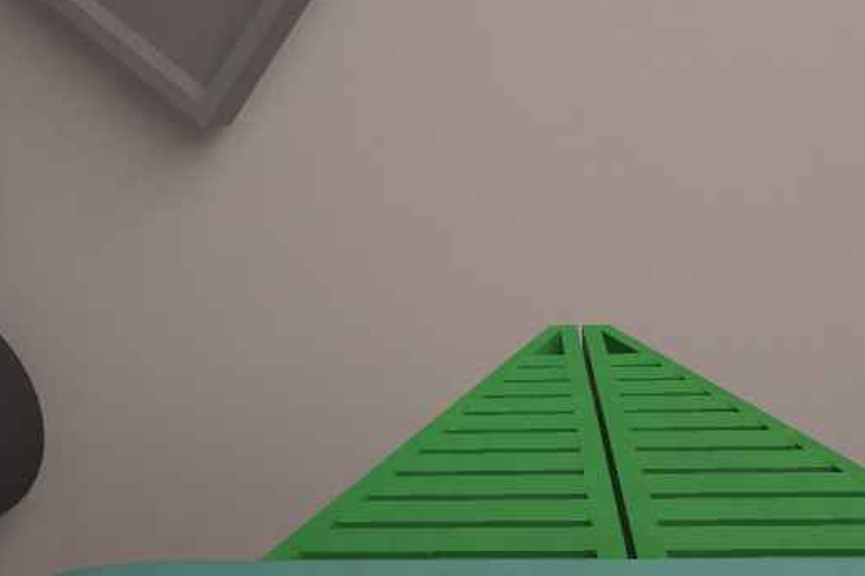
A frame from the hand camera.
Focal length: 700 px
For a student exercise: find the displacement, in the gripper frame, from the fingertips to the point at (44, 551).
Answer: 17.7 cm to the left; 13.9 cm down; 8.0 cm forward.
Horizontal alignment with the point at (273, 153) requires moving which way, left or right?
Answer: Left.
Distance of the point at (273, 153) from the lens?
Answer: 20.4 cm.
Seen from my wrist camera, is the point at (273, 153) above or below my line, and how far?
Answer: 0.7 cm up.
